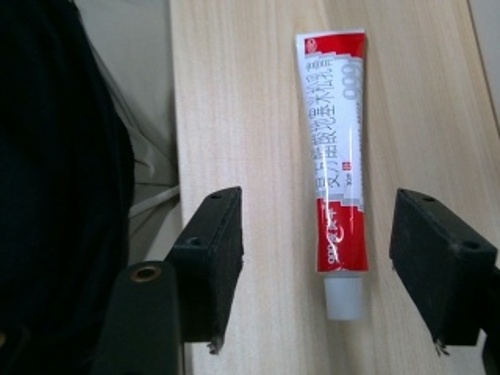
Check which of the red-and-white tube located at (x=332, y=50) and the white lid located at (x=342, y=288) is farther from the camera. The red-and-white tube
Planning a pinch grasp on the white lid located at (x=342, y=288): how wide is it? 13 millimetres
